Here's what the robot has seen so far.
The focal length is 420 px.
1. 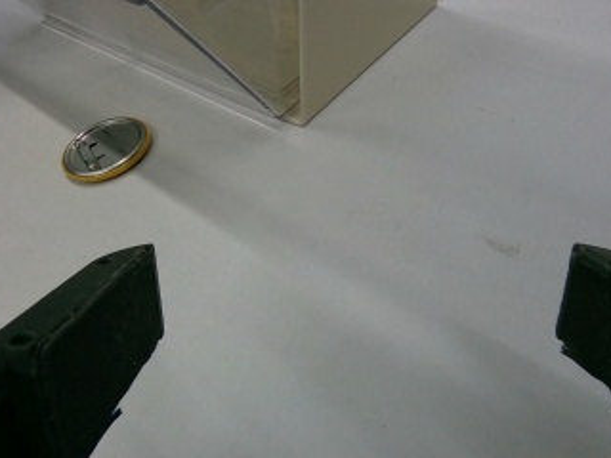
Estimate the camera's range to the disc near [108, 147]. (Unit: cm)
Approximately 20.1 cm.
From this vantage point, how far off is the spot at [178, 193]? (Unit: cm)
Roughly 17.9 cm from the viewpoint.
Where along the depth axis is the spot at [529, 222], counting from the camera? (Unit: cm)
About 14.1 cm from the camera.
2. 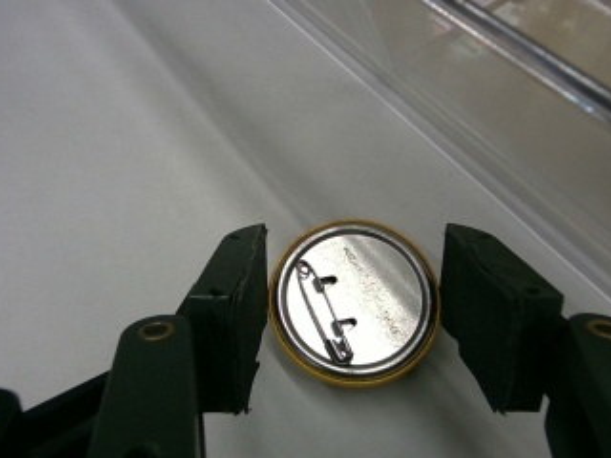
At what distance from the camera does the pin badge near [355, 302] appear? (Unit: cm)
8.8 cm or so.
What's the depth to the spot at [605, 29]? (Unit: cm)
About 16.0 cm from the camera.
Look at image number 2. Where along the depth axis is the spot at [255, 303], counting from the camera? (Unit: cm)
The spot at [255, 303] sits about 8.5 cm away.
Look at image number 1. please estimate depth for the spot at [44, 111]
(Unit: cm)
Maybe 23.9 cm.
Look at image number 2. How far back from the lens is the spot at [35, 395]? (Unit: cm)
Somewhere near 10.9 cm.
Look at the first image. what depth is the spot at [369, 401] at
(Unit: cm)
The depth is 11.5 cm.
